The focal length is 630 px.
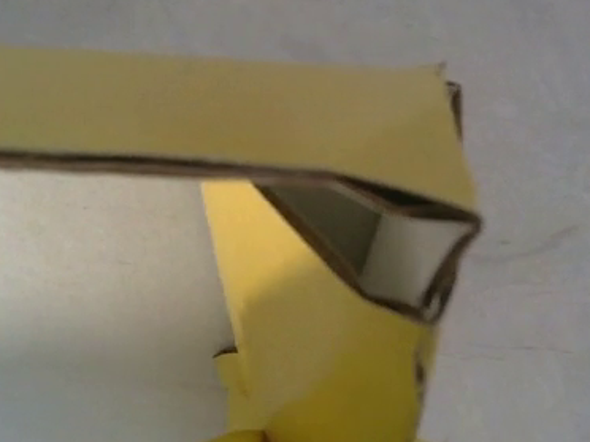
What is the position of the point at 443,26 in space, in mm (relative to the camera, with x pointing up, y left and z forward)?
(110, -84, 352)

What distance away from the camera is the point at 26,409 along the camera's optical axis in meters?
0.306

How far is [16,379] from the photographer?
1.005ft

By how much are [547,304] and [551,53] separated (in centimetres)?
14.5

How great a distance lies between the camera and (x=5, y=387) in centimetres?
30.5

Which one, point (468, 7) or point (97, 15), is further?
point (468, 7)

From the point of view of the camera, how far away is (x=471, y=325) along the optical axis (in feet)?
1.113

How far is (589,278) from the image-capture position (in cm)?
35.1

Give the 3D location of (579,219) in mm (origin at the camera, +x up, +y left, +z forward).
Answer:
(1, -163, 353)

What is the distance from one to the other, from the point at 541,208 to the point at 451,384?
111 mm

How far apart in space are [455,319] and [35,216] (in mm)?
227

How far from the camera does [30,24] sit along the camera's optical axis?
1.055 ft

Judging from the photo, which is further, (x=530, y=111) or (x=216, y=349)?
(x=530, y=111)

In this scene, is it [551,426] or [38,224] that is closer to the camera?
[38,224]

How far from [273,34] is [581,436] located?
0.919 ft

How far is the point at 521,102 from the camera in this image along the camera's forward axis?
0.354 metres

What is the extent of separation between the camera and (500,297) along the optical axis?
0.343 meters

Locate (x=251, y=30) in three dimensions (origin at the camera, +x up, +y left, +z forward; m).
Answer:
(0.103, 0.023, 0.337)

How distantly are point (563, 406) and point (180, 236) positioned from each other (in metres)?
0.230

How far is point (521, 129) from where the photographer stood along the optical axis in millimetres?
353

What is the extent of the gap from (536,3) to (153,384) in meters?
0.302
